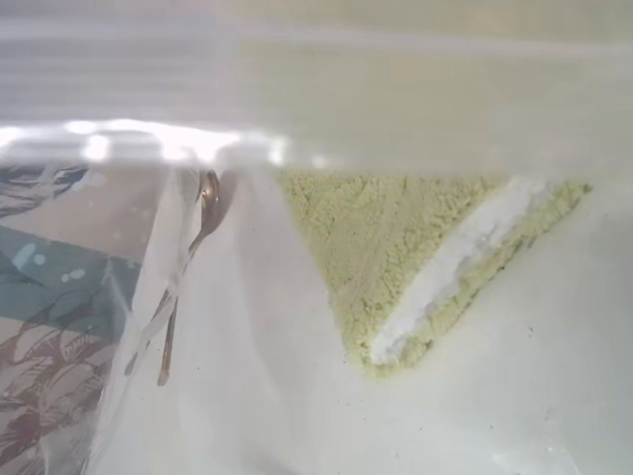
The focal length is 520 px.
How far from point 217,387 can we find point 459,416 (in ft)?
0.685

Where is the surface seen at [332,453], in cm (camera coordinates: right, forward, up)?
(0.9, 28.3, -11.0)

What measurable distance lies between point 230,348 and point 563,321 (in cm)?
24.4

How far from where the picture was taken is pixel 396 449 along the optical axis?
25.2cm

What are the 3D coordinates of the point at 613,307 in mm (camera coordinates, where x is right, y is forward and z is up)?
(113, 198, -25)

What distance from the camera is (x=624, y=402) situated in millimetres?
187

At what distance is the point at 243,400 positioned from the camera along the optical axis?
0.358 m

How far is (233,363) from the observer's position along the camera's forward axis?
1.240ft

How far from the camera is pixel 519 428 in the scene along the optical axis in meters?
0.212

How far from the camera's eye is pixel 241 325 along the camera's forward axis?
384 mm

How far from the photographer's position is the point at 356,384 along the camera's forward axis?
28.2 cm

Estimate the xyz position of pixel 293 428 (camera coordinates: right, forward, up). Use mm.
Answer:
(-14, 313, -107)

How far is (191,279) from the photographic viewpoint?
1.512ft

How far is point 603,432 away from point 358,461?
0.121 meters

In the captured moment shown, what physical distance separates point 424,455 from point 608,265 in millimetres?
111

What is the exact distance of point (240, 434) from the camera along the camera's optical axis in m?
0.350
